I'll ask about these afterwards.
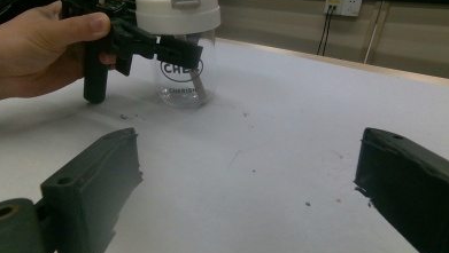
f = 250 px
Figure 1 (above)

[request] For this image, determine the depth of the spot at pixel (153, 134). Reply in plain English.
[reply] In this image, the depth of the spot at pixel (153, 134) is roughly 0.237 m.
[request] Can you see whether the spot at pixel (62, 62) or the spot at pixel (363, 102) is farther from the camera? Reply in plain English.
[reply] Between the spot at pixel (62, 62) and the spot at pixel (363, 102), the more distant from the lens is the spot at pixel (363, 102).
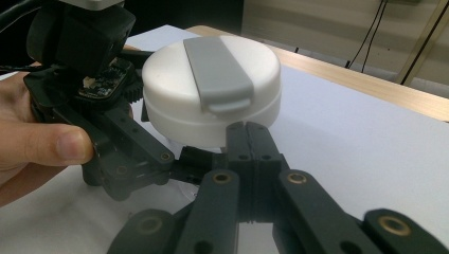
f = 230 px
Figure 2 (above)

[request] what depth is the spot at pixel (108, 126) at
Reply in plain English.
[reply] The range from the camera to the spot at pixel (108, 126) is 0.124 m.
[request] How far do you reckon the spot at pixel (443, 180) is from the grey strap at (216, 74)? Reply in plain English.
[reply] Going straight from the spot at pixel (443, 180) to the grey strap at (216, 74) covers 0.234 m.
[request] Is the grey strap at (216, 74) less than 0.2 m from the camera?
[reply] yes
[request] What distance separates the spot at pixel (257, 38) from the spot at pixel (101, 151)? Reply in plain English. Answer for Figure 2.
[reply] The estimated distance from the spot at pixel (101, 151) to the spot at pixel (257, 38) is 1.642 m.
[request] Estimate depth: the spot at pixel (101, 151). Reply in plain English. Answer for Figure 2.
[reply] The range from the camera to the spot at pixel (101, 151) is 0.105 m.
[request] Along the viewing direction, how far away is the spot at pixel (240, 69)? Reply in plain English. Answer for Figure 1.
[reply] The spot at pixel (240, 69) sits 0.383 m from the camera.
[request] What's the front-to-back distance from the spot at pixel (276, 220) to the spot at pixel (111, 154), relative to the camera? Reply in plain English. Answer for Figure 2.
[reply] The spot at pixel (111, 154) sits deeper in the scene than the spot at pixel (276, 220), by 0.029 m.
